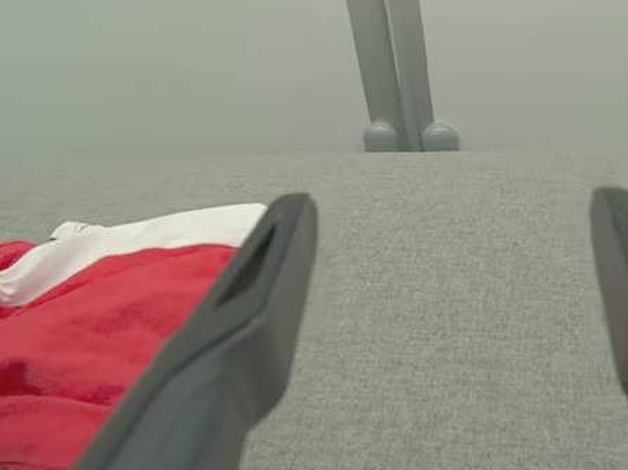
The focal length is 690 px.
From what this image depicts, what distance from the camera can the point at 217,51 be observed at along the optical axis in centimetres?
77.4

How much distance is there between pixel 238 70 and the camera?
78.1 centimetres

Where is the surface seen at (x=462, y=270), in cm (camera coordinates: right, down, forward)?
(7.2, 1.7, 33.0)

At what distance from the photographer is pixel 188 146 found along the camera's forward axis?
0.86m

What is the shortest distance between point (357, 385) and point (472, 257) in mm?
91

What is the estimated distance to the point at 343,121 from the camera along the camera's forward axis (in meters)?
0.78

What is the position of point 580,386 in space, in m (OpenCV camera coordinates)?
(0.102, 0.058, 0.260)

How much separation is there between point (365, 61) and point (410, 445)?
534 millimetres

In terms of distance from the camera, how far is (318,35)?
725 millimetres

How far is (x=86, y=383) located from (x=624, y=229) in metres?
0.21

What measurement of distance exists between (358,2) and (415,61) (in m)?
0.08

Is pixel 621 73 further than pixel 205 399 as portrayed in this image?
Yes

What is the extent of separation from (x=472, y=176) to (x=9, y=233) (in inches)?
11.07

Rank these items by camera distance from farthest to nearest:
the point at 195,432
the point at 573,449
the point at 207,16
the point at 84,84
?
1. the point at 84,84
2. the point at 207,16
3. the point at 573,449
4. the point at 195,432

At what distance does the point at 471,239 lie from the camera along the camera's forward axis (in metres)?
0.35

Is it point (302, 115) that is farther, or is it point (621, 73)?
point (302, 115)

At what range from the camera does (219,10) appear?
74.3 cm

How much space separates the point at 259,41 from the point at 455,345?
21.21 inches

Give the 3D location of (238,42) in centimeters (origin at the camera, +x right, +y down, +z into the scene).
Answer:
(-8.0, -20.9, 75.9)

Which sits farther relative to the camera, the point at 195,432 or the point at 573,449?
the point at 573,449

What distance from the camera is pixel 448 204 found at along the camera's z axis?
38.3 centimetres

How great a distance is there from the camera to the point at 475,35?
0.66 m

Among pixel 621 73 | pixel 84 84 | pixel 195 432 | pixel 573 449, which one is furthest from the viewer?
pixel 84 84
